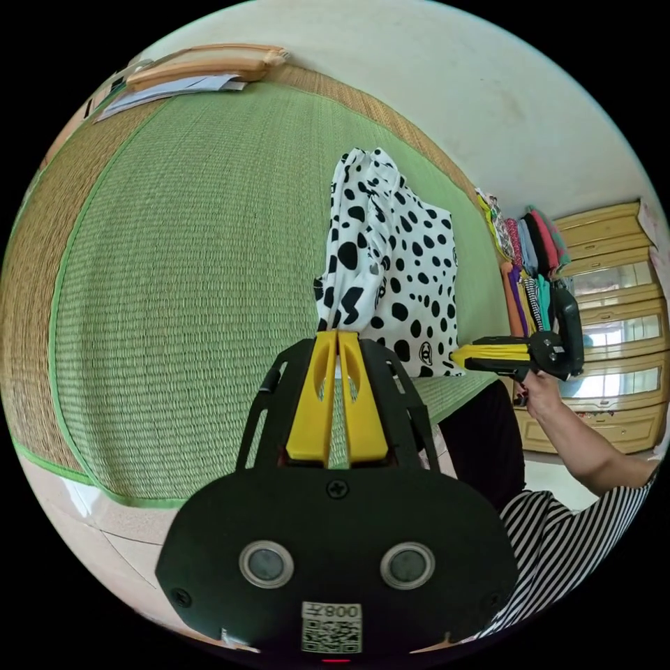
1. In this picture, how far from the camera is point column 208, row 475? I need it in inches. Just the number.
5.8
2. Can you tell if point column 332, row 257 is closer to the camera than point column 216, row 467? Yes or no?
No.
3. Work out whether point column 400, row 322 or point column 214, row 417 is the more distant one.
point column 400, row 322
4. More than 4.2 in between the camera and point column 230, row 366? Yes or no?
Yes.
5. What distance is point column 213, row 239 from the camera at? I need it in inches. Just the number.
6.9
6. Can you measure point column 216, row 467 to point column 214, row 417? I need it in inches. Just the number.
2.2
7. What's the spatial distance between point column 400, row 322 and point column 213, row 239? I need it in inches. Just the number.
10.3
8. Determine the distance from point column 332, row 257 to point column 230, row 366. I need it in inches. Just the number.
6.5
